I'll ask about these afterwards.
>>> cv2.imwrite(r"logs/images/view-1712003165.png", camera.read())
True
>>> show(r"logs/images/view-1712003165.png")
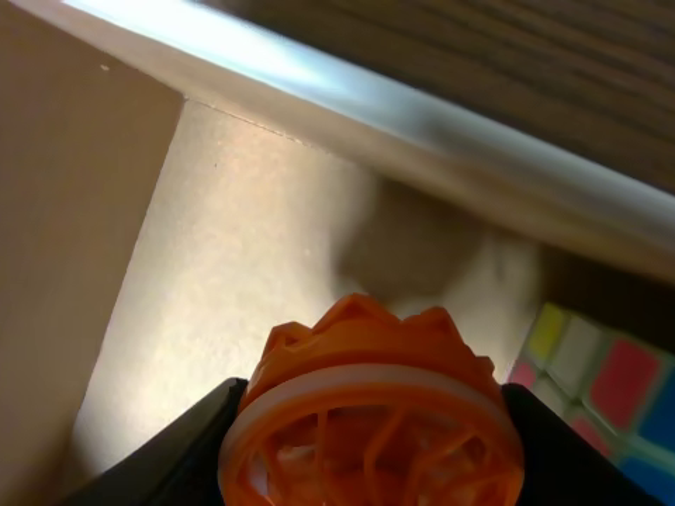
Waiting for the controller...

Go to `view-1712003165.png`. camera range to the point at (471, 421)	2.7 inches
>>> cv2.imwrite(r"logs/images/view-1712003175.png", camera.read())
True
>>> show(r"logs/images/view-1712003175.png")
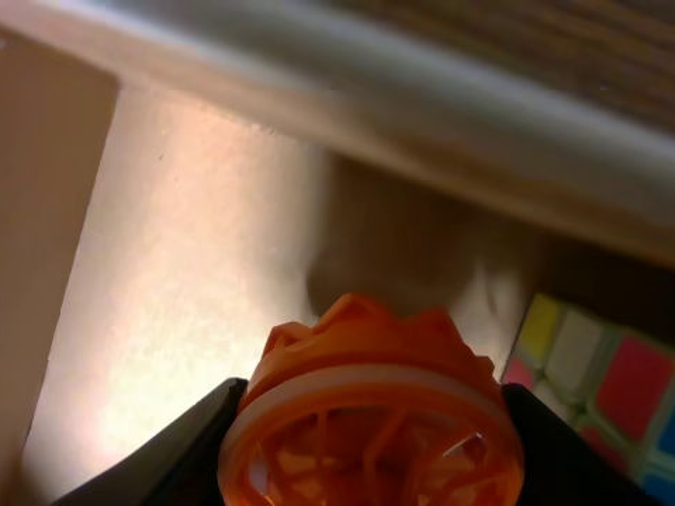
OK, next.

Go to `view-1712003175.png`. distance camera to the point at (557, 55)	4.6 inches
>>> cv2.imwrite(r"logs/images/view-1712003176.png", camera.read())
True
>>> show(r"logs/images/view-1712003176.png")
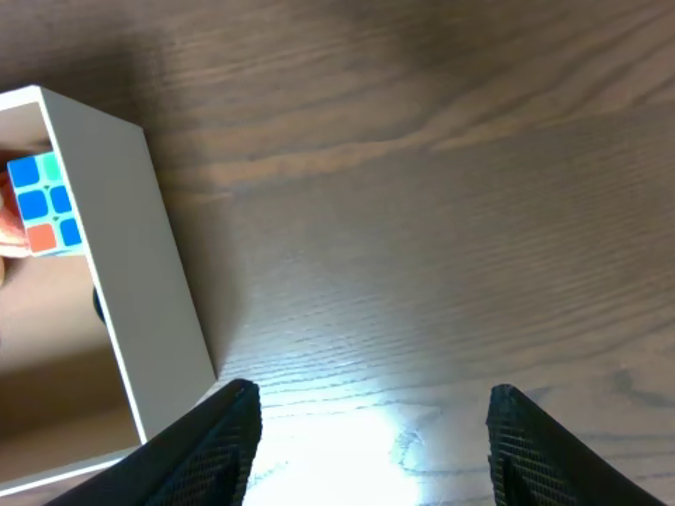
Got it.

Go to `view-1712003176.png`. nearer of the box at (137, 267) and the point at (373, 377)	The box at (137, 267)
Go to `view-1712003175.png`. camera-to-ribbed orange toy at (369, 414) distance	2.7 inches
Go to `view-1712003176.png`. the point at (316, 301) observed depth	12.7 inches
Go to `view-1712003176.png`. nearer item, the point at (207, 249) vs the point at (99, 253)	The point at (99, 253)
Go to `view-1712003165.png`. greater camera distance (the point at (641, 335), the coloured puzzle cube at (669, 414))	The point at (641, 335)
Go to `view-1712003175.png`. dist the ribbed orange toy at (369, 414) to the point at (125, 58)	4.2 inches
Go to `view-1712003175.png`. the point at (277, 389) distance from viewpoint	2.8 inches
